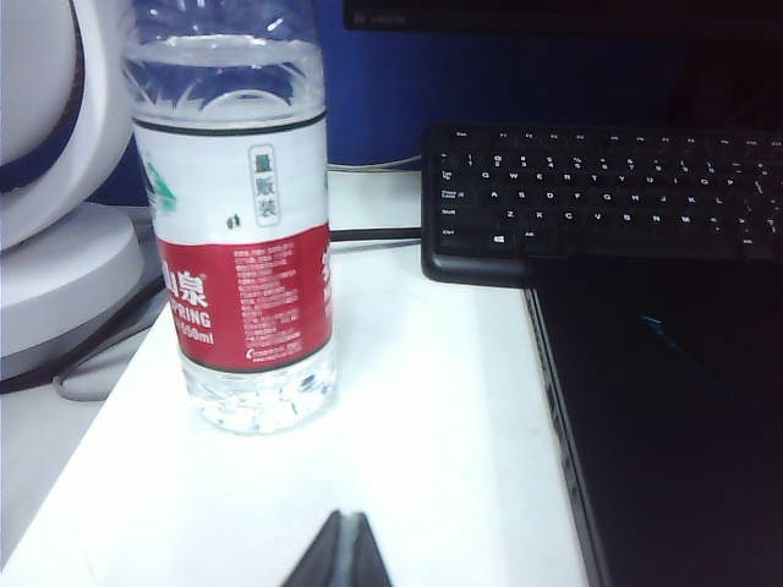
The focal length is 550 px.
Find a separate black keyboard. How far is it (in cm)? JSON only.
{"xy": [512, 195], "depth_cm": 37.3}
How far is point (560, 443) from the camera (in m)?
0.221
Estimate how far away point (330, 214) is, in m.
0.434
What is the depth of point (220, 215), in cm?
17.9
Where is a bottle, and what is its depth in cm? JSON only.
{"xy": [224, 73], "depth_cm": 16.1}
